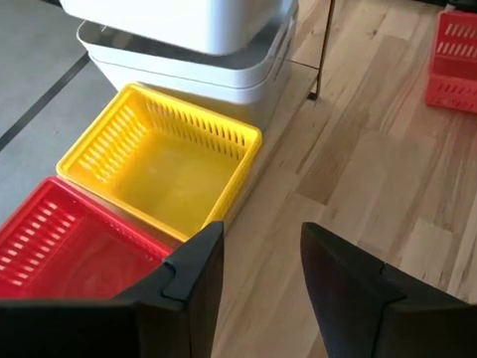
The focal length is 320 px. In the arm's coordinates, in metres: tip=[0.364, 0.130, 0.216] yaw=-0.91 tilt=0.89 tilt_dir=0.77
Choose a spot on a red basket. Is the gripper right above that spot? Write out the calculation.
Red basket: pixel (65, 253)
Going straight down, the gripper lands at: (282, 322)
Gap right in the image ≈ -0.231 m
Gap up in the image ≈ 0.072 m
Image right, in the arm's axes = (cos(yaw), sin(yaw)) = (cos(-0.91), sin(-0.91)) = (0.614, -0.790)
Image up, in the arm's axes = (-sin(yaw), cos(yaw)) = (0.790, 0.614)
Move = gap right × image right + gap up × image up = -0.231 × (0.614, -0.790) + 0.072 × (0.790, 0.614) = (-0.085, 0.227) m
Target = tip + move = (0.364, 0.130) + (-0.085, 0.227) = (0.279, 0.357) m
Length of the move = √((-0.085)² + 0.227²) = 0.242 m
Lined up (within 0.02 m)? 0.242 ≥ 0.02, so no
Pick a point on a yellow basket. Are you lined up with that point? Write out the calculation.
Yellow basket: pixel (160, 157)
Going straight down, the gripper lands at: (282, 322)
Gap right in the image ≈ -0.137 m
Gap up in the image ≈ 0.189 m
Image right, in the arm's axes = (cos(yaw), sin(yaw)) = (cos(-0.91), sin(-0.91)) = (0.614, -0.790)
Image up, in the arm's axes = (-sin(yaw), cos(yaw)) = (0.790, 0.614)
Move = gap right × image right + gap up × image up = -0.137 × (0.614, -0.790) + 0.189 × (0.790, 0.614) = (0.065, 0.224) m
Target = tip + move = (0.364, 0.130) + (0.065, 0.224) = (0.429, 0.354) m
Length of the move = √(0.065² + 0.224²) = 0.233 m
Lined up (within 0.02 m)? 0.233 ≥ 0.02, so no
